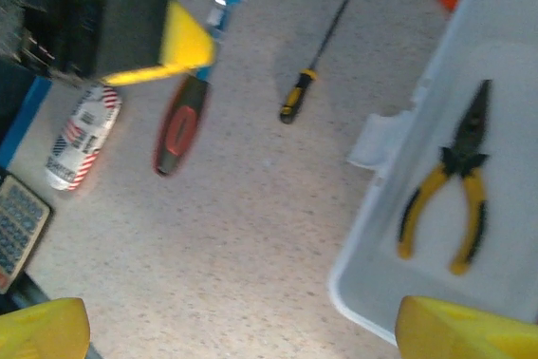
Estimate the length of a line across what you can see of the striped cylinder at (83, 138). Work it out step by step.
Actual size: about 5.8 cm
Opposite edges: (64, 128), (100, 147)
Apparent size = sqrt((100 - 64)^2 + (147 - 128)^2) = 41 px
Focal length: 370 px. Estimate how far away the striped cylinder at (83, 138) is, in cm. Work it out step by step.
Distance = focal length * actual size / apparent size = 370 * 5.8 / 41 = 52.3 cm
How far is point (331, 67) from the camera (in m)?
0.389
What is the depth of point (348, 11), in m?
0.398
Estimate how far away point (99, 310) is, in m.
0.447
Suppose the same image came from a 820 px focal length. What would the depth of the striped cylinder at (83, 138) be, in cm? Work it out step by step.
Distance = focal length * actual size / apparent size = 820 * 5.8 / 41 = 116.0 cm
